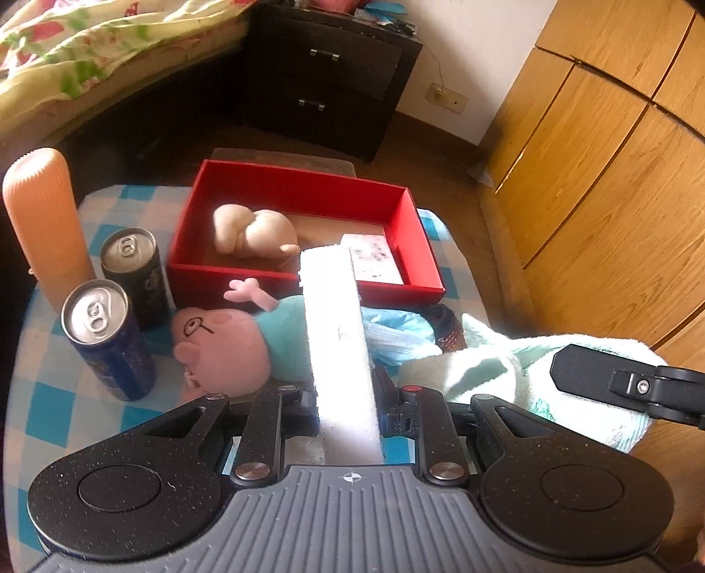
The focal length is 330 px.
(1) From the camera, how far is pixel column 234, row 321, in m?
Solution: It's about 0.254 metres away.
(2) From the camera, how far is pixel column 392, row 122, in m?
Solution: It's about 1.327 metres away.
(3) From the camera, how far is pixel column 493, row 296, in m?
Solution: It's about 0.910 metres away.
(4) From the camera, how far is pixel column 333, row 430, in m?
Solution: It's about 0.097 metres away.
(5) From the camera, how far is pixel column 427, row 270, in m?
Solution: It's about 0.381 metres away.
